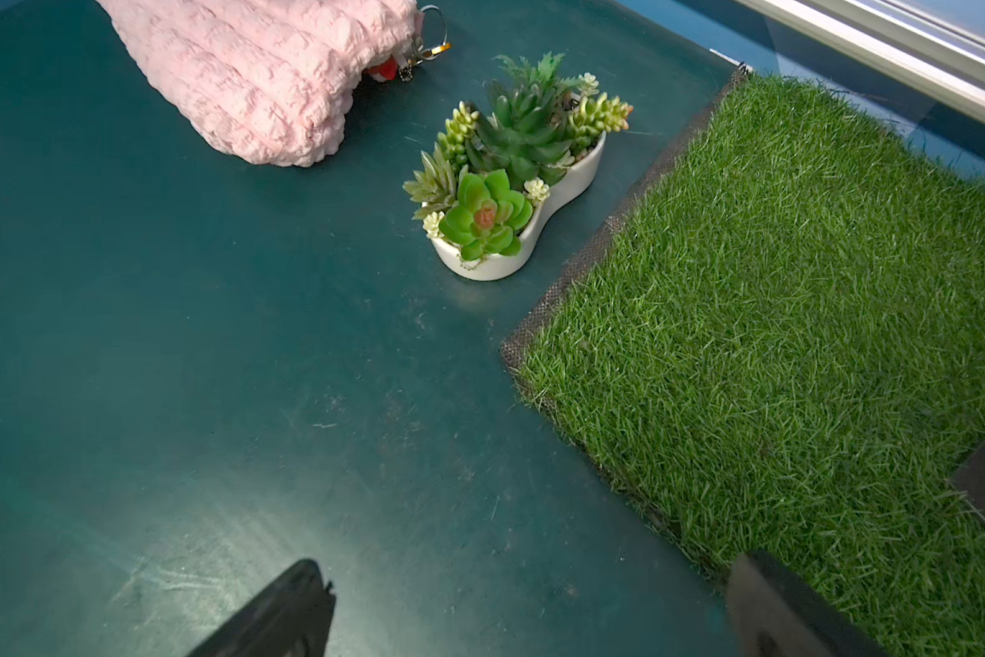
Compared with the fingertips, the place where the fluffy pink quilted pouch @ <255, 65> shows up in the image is higher.
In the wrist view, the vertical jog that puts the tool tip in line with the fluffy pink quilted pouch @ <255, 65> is 13 cm up.
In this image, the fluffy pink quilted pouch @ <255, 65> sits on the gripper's left.
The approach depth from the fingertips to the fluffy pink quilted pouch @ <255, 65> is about 29 cm.
